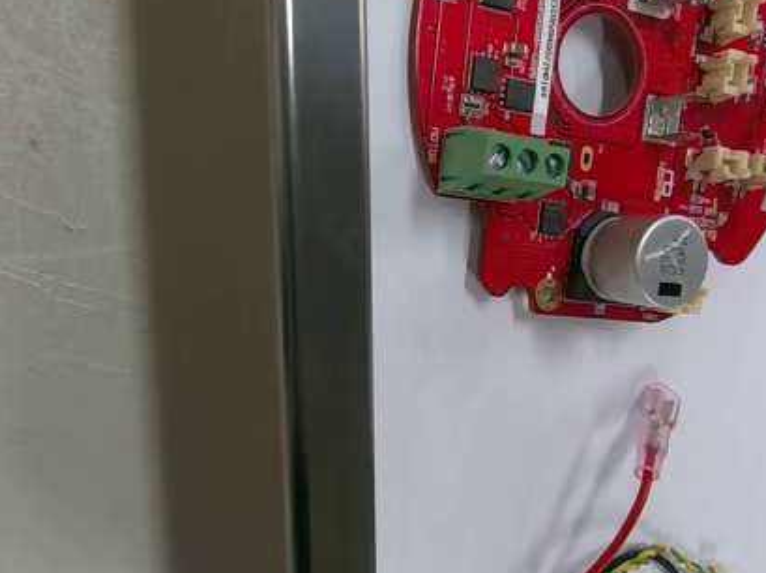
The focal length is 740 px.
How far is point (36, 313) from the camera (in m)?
0.105
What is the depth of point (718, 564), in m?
0.201
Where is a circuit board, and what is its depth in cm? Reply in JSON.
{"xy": [471, 47], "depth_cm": 13.7}
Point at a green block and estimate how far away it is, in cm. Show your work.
Location: (469, 160)
Endpoints: (441, 158), (567, 176)
Apparent size = sqrt((567 - 441)^2 + (176 - 158)^2) = 127 px
True size: about 2.4 cm
Depth = focal length * true size / apparent size = 740 * 2.4 / 127 = 14.0 cm
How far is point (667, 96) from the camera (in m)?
0.152
